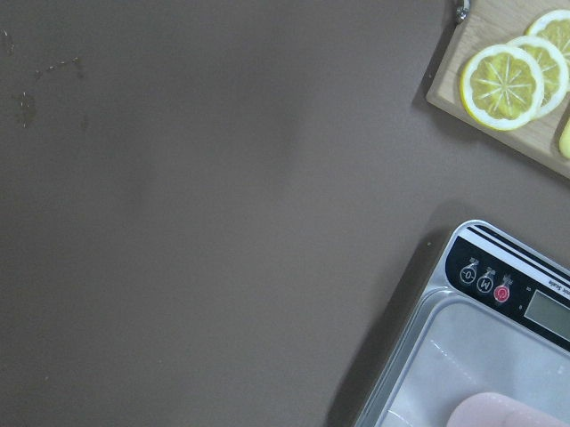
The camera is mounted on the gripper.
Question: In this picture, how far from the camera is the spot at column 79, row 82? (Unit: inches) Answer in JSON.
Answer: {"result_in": 10.4}

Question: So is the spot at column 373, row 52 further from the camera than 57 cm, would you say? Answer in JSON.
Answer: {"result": false}

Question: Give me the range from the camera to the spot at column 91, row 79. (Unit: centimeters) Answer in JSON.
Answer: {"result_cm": 26.6}

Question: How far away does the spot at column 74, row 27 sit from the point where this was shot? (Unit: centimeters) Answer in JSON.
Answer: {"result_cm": 26.3}

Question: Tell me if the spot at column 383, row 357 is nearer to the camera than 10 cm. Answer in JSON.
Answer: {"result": false}

